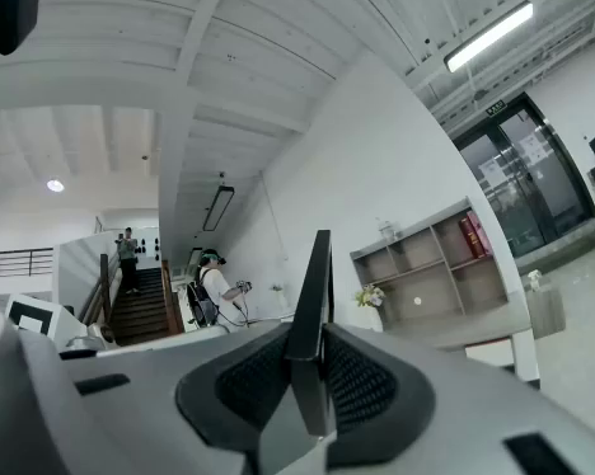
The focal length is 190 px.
| depth of the spot at (139, 327) (centimeters) | 291 |
| closer one (the spot at (441, 341), the spot at (139, 136)) | spot at (441, 341) |
| camera-nearest of the spot at (195, 385) and the spot at (163, 313) | spot at (195, 385) |
